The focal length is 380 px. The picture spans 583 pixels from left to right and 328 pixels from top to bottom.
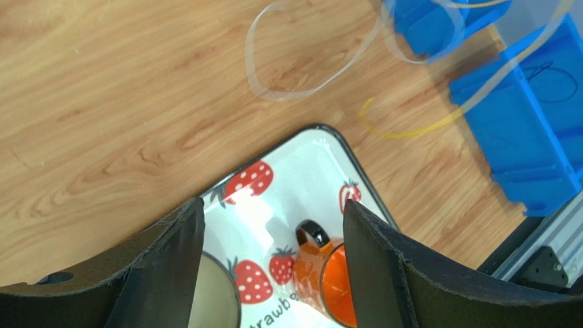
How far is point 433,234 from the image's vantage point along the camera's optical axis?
52.9 centimetres

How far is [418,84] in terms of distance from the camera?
55.8 centimetres

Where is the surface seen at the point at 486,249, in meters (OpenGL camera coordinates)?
(0.288, -0.127, -0.562)

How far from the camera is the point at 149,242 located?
9.6 cm

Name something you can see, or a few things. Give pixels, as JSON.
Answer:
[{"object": "yellow cable", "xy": [433, 126]}]

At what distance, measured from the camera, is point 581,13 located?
59.3cm

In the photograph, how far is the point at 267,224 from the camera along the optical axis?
437 millimetres

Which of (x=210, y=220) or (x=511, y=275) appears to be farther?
(x=511, y=275)

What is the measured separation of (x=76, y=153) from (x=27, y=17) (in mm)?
151

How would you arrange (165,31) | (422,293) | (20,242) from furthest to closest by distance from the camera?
(165,31) → (20,242) → (422,293)

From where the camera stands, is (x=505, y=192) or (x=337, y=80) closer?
(x=337, y=80)

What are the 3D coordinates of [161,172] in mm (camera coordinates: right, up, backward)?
(-142, -10, -402)

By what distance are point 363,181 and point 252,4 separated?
0.870 feet

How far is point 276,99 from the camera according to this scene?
1.530 ft

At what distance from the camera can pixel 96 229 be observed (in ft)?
1.21

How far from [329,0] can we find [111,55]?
0.30 m

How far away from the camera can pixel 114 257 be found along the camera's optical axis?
86 millimetres

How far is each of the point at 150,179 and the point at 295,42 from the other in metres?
0.25
